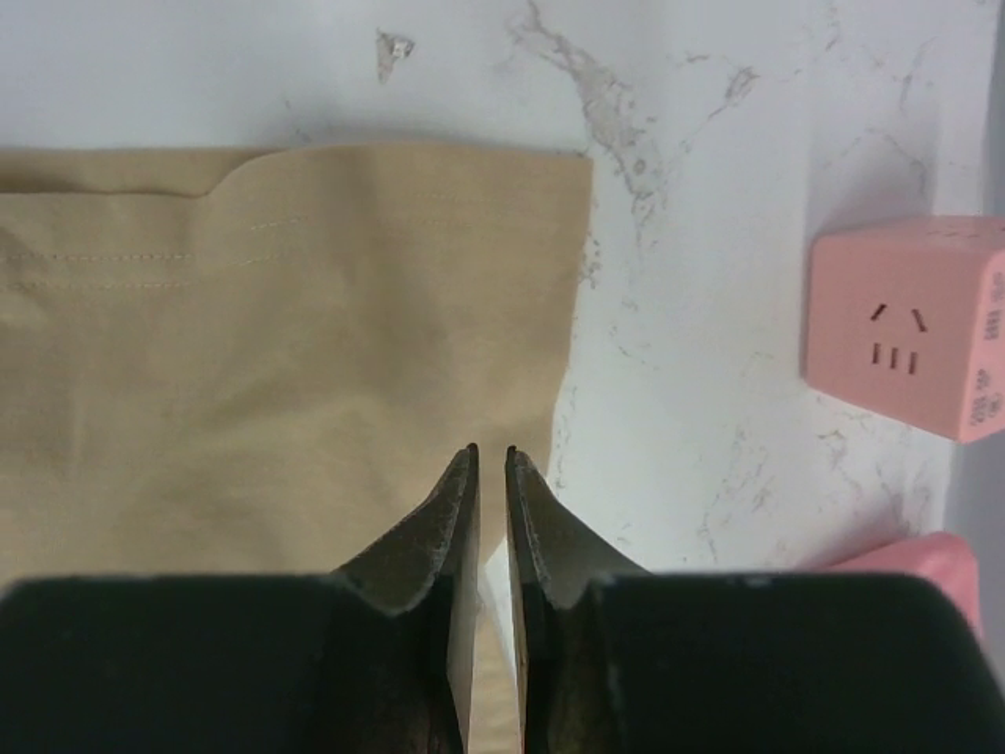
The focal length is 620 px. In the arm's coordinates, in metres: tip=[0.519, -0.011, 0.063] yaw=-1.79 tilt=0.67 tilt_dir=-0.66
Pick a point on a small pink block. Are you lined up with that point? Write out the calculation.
Small pink block: pixel (905, 336)
Where the gripper would land if lowered vertically: (443, 407)
Error right in the image ≈ 0.141 m
Error up in the image ≈ 0.021 m
Image right, in the arm's axes = (cos(yaw), sin(yaw)) = (cos(-1.79), sin(-1.79)) = (-0.217, -0.976)
Image up, in the arm's axes = (-sin(yaw), cos(yaw)) = (0.976, -0.217)
Move = error right × image right + error up × image up = 0.141 × (-0.217, -0.976) + 0.021 × (0.976, -0.217) = (-0.010, -0.142) m
Goal = tip + move = (0.519, -0.011) + (-0.010, -0.142) = (0.509, -0.153) m
Length of the move = √((-0.010)² + (-0.142)²) = 0.142 m
Lined up (within 0.02 m)? 0.142 ≥ 0.02, so no
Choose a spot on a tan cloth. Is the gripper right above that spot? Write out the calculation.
Tan cloth: pixel (256, 344)
Where the gripper would land if lowered vertically: (443, 407)
Error right in the image ≈ -0.053 m
Error up in the image ≈ 0.024 m
Image right, in the arm's axes = (cos(yaw), sin(yaw)) = (cos(-1.79), sin(-1.79)) = (-0.217, -0.976)
Image up, in the arm's axes = (-sin(yaw), cos(yaw)) = (0.976, -0.217)
Move = error right × image right + error up × image up = -0.053 × (-0.217, -0.976) + 0.024 × (0.976, -0.217) = (0.035, 0.047) m
Goal = tip + move = (0.519, -0.011) + (0.035, 0.047) = (0.554, 0.036) m
Length of the move = √(0.035² + 0.047²) = 0.059 m
Lined up (within 0.02 m)? 0.059 ≥ 0.02, so no
